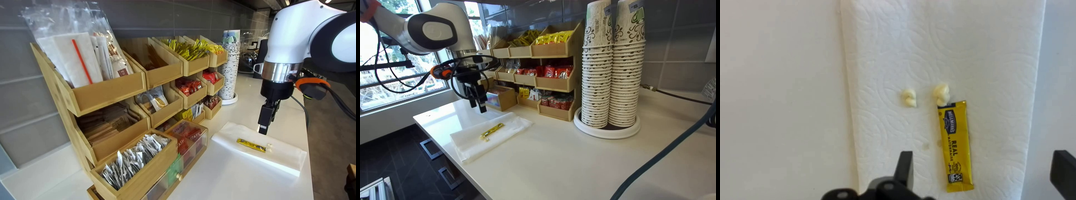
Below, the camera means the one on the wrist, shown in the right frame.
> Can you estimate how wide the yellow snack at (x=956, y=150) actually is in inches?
approx. 1.1 in
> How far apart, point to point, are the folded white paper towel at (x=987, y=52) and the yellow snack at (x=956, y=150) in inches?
approx. 4.0 in
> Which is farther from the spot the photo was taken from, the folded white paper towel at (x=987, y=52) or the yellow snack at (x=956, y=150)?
the yellow snack
